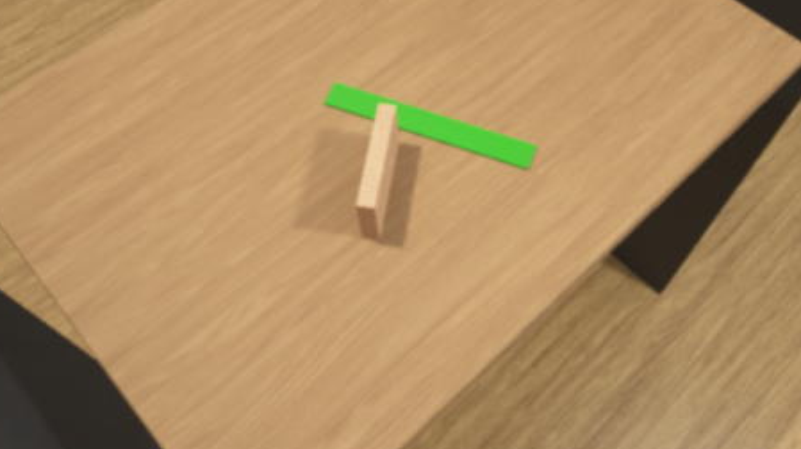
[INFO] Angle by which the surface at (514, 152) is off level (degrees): 1
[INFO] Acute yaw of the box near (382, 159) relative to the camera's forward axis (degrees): 14
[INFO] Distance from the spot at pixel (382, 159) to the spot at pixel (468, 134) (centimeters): 13
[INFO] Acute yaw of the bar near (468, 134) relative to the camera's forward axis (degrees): 63
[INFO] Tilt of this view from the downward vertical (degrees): 27
